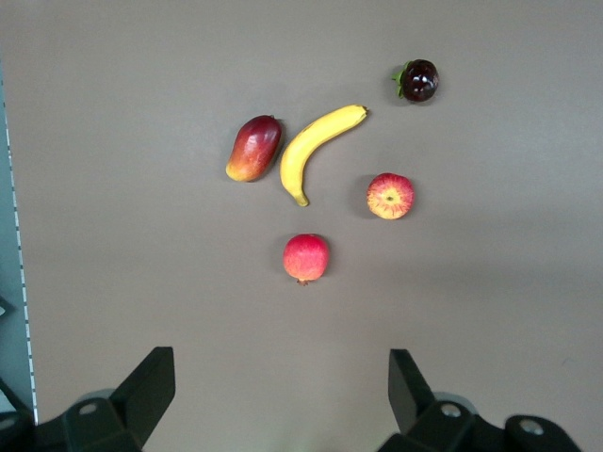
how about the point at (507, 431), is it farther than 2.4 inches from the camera yes
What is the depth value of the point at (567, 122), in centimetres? approx. 56.9 centimetres
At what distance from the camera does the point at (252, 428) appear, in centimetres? approx. 72.9 centimetres
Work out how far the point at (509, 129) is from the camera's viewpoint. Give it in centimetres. approx. 58.2 centimetres
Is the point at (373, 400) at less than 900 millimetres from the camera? yes
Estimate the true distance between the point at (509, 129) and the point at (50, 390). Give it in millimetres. approx. 1028 millimetres
